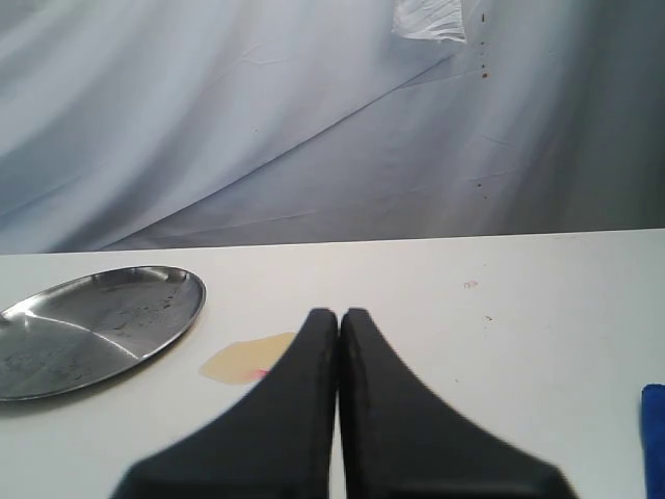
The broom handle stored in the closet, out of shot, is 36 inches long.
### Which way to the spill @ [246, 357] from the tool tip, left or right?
Looks like left.

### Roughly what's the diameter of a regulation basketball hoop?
A regulation basketball hoop is 18 inches (about 46 cm) across.

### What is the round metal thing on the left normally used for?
A shallow metal pan or tray like that is normally used for holding, serving or cooking food.

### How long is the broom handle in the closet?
The broom handle is 36 inches long.

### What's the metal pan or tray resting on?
It's resting on the white tabletop.

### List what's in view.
Shallow metal pan or tray, tan patch, blue object, white table, pale sheet, dark gripper fingers.

